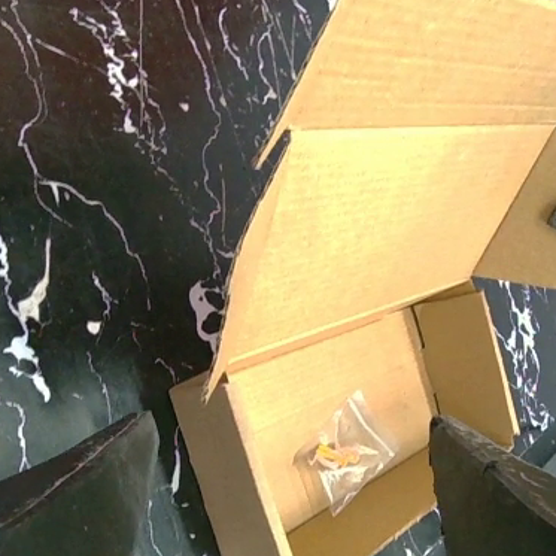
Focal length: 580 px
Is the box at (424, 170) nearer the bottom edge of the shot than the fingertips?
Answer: no
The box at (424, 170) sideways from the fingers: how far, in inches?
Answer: right by 2.0 in
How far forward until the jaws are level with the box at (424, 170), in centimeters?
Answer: approximately 11.7 cm
